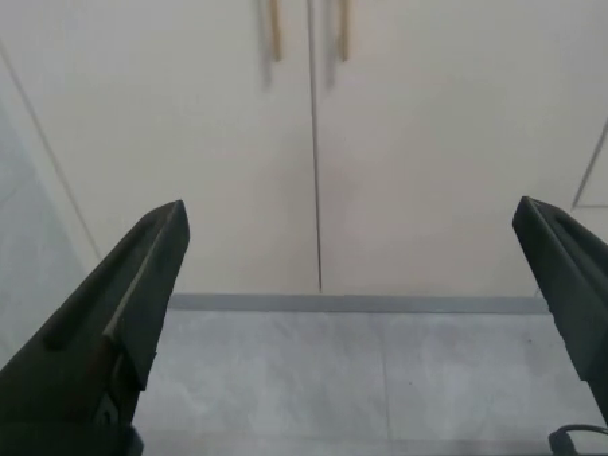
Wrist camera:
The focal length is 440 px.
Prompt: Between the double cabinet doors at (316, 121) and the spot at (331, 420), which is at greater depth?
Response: the spot at (331, 420)

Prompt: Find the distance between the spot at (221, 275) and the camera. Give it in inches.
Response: 31.9 inches

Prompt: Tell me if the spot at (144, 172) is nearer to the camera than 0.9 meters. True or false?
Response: true

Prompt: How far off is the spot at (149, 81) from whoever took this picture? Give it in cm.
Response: 58.2 centimeters

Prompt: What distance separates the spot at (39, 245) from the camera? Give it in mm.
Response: 702 millimeters

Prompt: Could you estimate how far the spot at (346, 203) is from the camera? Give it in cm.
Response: 69.5 centimeters

